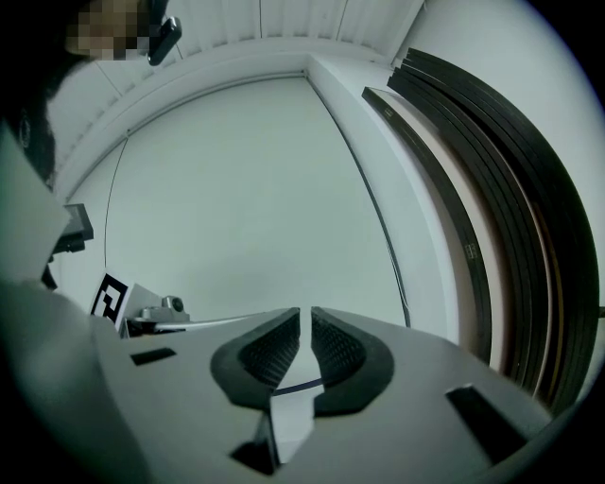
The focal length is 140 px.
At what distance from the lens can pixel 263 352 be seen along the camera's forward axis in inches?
2.47
